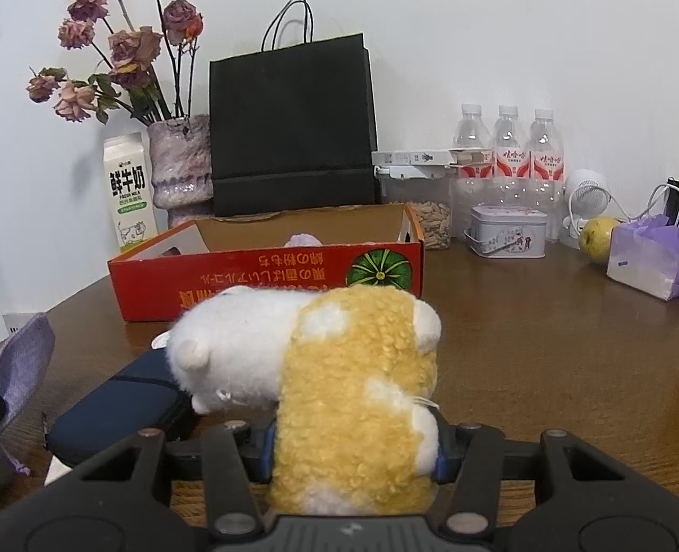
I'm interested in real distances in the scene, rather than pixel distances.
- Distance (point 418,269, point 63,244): 91.1 cm
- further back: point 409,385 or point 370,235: point 370,235
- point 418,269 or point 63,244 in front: point 418,269
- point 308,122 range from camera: 53.8 cm
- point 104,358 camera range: 32.2 cm
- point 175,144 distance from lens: 56.7 cm
